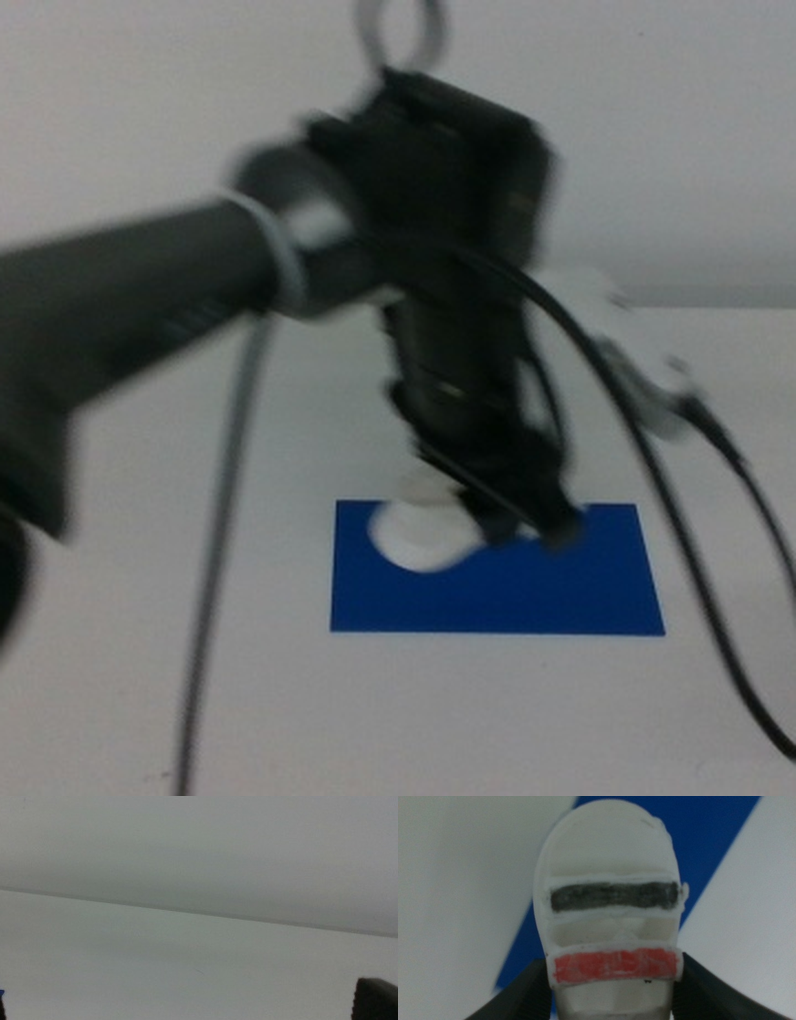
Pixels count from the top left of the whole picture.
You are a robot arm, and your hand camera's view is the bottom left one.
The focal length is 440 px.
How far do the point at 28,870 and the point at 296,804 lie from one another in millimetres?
408

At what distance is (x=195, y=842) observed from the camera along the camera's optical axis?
2.147 ft

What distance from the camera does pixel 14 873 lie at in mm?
659

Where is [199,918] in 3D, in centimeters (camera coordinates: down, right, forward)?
(1.5, 0.0, 63.5)

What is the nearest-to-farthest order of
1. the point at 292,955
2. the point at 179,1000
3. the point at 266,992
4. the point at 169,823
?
the point at 179,1000 < the point at 266,992 < the point at 292,955 < the point at 169,823

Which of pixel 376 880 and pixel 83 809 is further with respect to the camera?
pixel 376 880

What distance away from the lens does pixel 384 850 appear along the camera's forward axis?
26.62 inches

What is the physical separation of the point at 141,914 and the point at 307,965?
229 mm

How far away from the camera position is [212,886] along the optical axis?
68.7cm

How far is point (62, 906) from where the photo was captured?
0.592m

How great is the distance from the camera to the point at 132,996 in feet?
1.467

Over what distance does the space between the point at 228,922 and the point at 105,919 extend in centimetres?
17.9

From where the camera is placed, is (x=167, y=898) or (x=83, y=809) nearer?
(x=83, y=809)

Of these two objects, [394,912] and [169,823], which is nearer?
[169,823]

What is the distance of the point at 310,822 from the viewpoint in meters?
0.650

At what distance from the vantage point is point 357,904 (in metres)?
0.712

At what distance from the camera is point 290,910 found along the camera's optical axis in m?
0.711

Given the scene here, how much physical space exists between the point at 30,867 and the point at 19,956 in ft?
0.734

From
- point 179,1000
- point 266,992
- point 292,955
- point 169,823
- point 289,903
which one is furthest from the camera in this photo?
point 289,903

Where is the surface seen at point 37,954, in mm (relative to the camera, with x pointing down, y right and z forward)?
(52, -182, 482)

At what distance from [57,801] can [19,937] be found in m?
0.218

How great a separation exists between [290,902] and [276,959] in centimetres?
16.2

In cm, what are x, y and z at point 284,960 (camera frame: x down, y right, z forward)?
(6.7, 10.7, 56.6)
